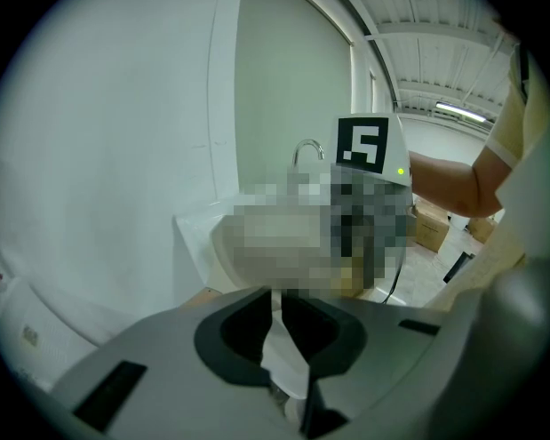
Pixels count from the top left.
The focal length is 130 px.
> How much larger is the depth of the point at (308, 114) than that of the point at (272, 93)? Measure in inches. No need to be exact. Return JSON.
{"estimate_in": 9}
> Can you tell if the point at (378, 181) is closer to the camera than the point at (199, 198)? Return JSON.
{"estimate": true}
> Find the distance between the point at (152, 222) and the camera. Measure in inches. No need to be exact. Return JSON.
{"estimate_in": 14}
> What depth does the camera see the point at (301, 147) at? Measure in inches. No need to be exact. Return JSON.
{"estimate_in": 21}
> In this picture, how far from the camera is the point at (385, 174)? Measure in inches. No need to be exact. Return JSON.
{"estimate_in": 4}
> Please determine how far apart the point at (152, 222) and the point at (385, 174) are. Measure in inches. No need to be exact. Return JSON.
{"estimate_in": 22}
